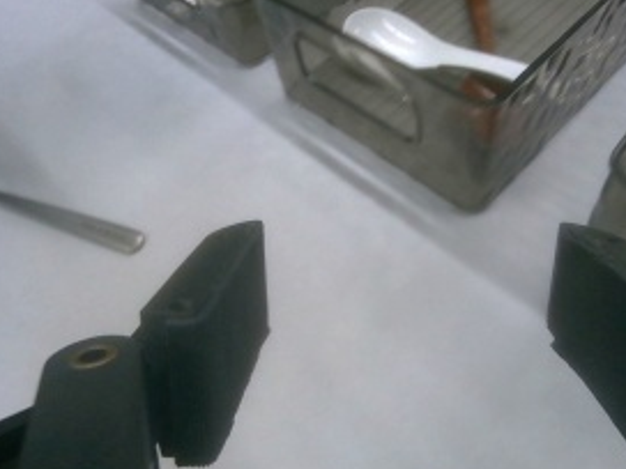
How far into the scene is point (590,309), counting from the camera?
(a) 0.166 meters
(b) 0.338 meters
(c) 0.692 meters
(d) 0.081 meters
(d) 0.081 meters
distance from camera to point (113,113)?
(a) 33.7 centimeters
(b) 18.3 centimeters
(a) 33.7 centimeters
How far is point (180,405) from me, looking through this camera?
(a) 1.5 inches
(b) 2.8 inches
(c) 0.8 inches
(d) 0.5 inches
(b) 2.8 inches
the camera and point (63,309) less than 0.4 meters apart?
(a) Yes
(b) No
(a) Yes
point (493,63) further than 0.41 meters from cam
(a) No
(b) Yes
(a) No
